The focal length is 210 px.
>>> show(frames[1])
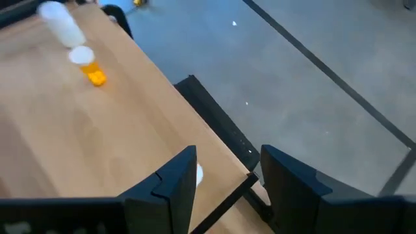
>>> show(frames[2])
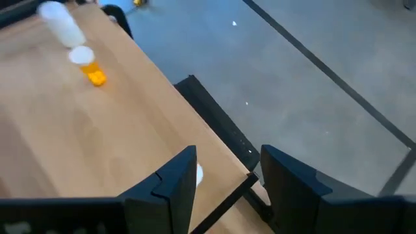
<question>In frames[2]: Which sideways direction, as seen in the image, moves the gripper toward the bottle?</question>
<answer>left</answer>
